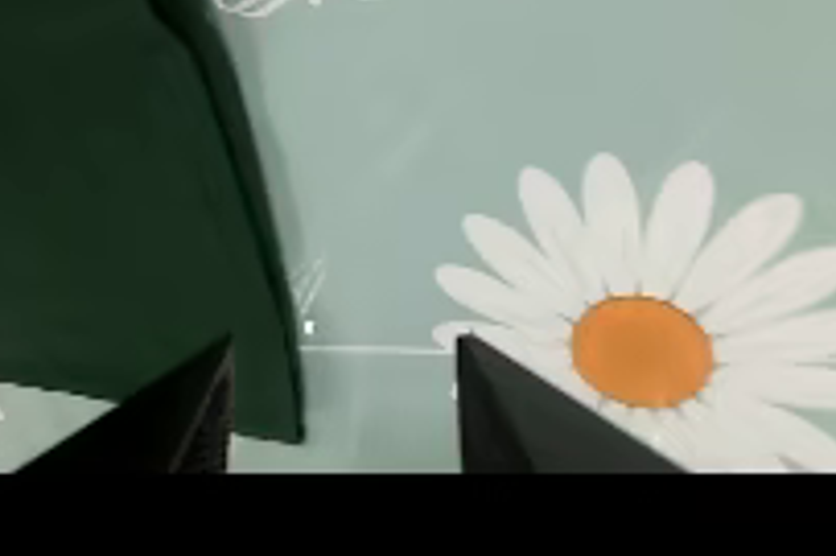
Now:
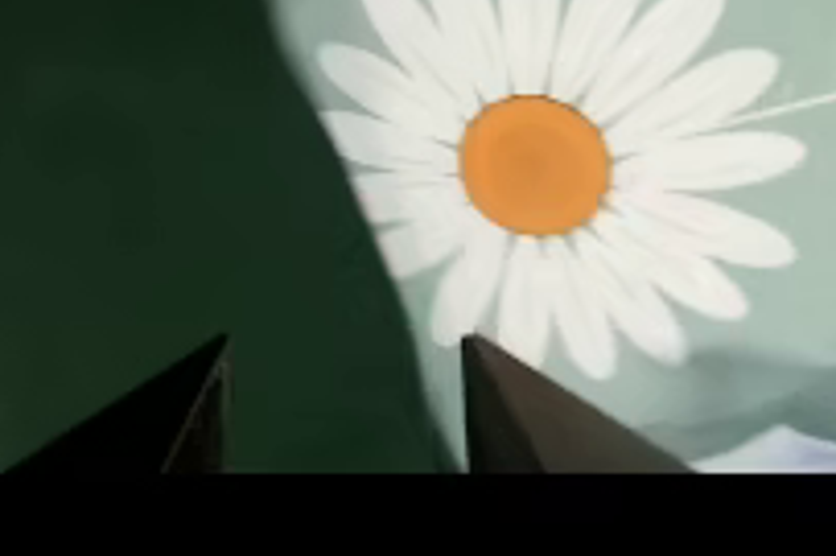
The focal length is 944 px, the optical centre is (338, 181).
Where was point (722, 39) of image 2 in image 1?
out of view
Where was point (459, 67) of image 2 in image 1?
[594, 262]
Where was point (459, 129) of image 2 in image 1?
[579, 309]
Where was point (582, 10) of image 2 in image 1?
[722, 246]
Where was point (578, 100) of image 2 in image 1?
[697, 313]
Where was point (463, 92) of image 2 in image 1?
[592, 282]
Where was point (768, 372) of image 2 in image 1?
out of view
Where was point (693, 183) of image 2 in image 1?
[782, 398]
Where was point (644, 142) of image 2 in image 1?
[747, 358]
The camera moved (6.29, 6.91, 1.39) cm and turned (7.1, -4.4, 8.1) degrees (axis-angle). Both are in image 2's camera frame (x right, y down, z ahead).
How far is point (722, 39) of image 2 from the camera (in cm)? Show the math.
Match in image 1: out of view, so can't triangulate
Depth by eye ≈ 20.6 cm
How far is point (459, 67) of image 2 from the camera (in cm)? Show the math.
Match in image 1: (594, 262)
Lens distortion: small
With the camera's turn undone = (594, 262) rotated by (-7.1, 4.4, -8.1) degrees = (696, 341)
Shift in y = 341 - 67 = 274 px
Pixels from centre = 341 - 181 = 160 px
Depth = (focal length * move down - pixels from centre * move ahead) / shift = (944 * 6.91 - 160 * 1.39) / 274 = (6523.04 - 222.4) / 274 = 6300.64 / 274 = 23.0 cm
